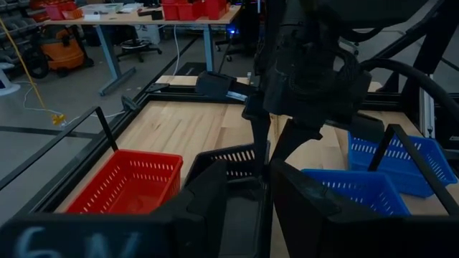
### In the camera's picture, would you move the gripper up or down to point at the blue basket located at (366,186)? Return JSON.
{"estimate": "down"}

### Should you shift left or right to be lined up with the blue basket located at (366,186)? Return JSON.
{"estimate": "right"}

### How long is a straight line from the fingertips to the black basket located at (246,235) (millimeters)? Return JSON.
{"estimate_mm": 240}

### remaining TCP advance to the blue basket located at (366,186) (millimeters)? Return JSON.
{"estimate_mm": 176}

